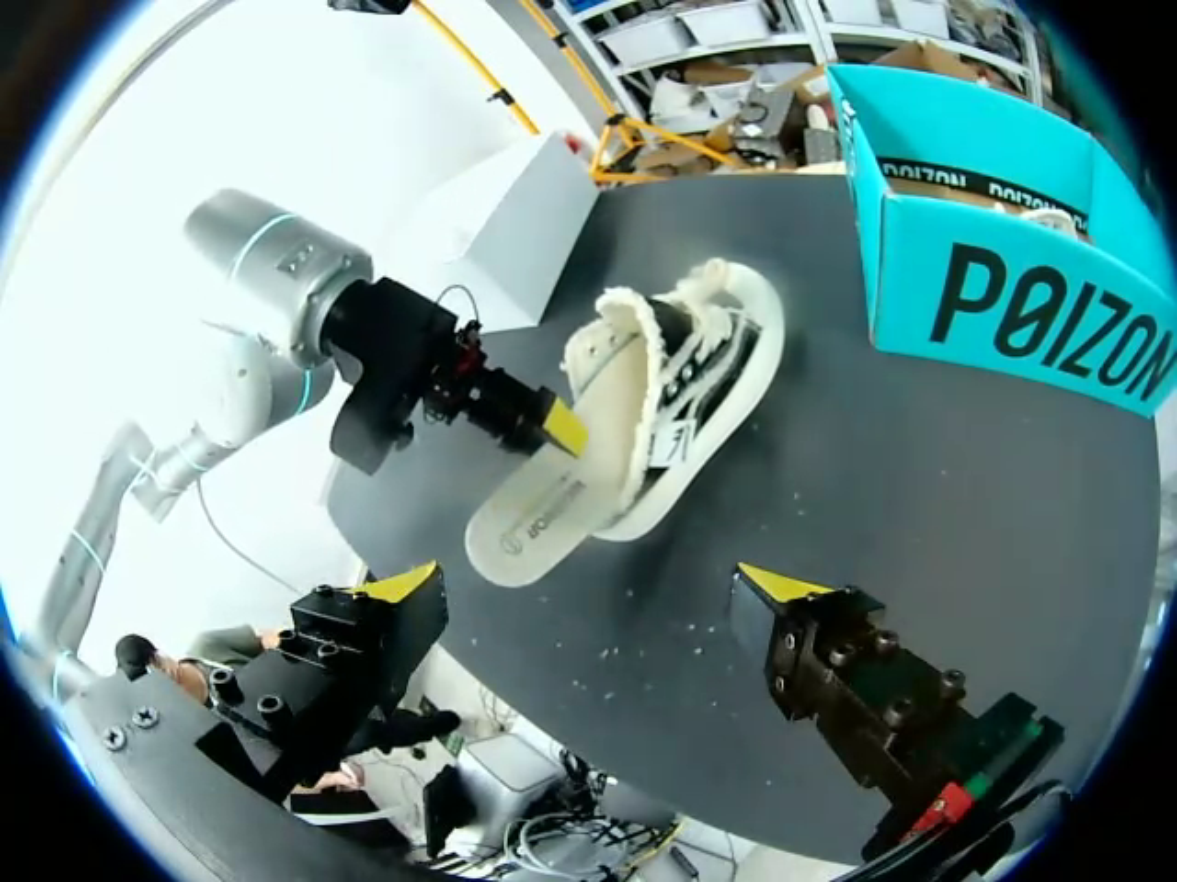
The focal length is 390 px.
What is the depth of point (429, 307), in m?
0.222
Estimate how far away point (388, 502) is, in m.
0.506
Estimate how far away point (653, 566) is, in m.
0.286
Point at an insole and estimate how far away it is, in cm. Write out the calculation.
Location: (558, 497)
Edges: (549, 445), (618, 505)
Size in pixels = √((618 − 549)² + (505 − 445)²) = 91 px
True size ≈ 6.3 cm
Distance = focal length × true size ÷ size in pixels = 390 × 6.3 ÷ 91 = 27.0 cm
